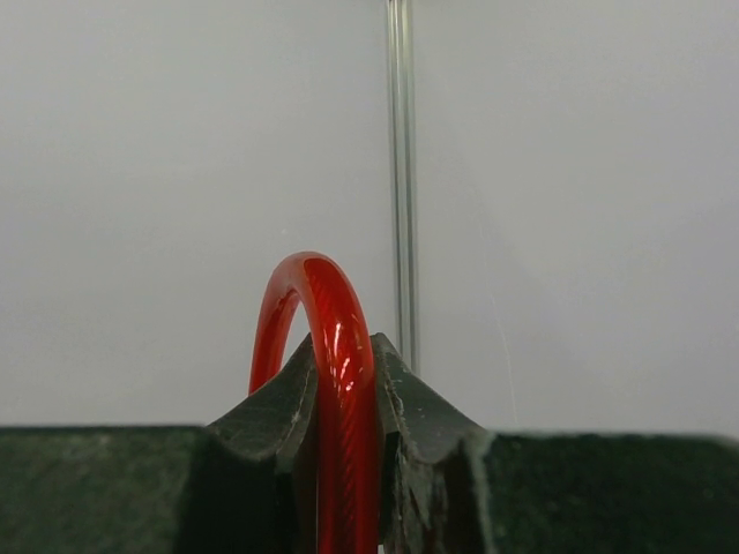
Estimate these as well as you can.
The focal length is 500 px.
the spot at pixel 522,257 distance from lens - 66.5 cm
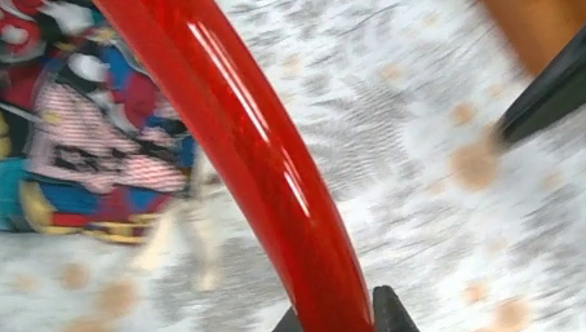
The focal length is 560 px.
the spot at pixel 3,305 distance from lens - 44.5 cm
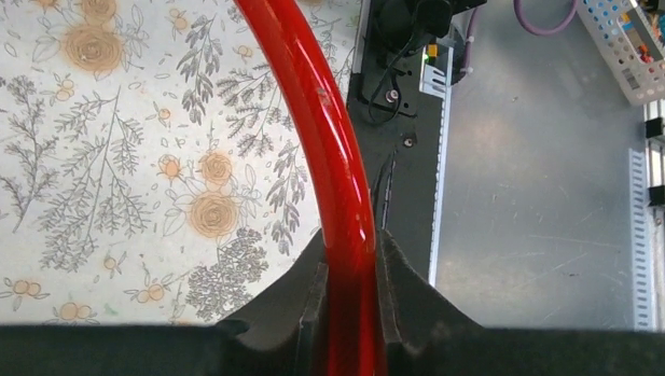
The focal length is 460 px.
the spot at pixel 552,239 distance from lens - 57.2 cm
